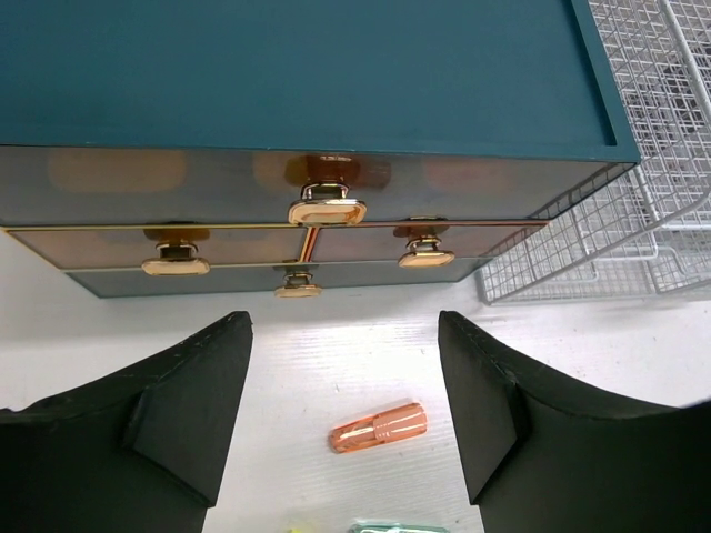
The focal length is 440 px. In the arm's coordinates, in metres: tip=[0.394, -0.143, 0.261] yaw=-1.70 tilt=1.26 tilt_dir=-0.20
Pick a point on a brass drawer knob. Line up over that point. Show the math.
Brass drawer knob: at (176, 260)
Spot straight below the gripper: (290, 392)
Error right in the image ≈ -0.081 m
Error up in the image ≈ 0.062 m
Image right, in the arm's axes = (cos(yaw), sin(yaw)) = (cos(-1.70), sin(-1.70)) = (-0.129, -0.992)
Image up, in the arm's axes = (-sin(yaw), cos(yaw)) = (0.992, -0.129)
Move = error right * image right + error up * image up = -0.081 * (-0.129, -0.992) + 0.062 * (0.992, -0.129) = (0.072, 0.072) m
New position = tip + move = (0.394, -0.143) + (0.072, 0.072) = (0.466, -0.071) m
Length of the move = sqrt(0.072^2 + 0.072^2) = 0.102 m
Lined up before the move (within 0.02 m)? 0.102 >= 0.02, so no
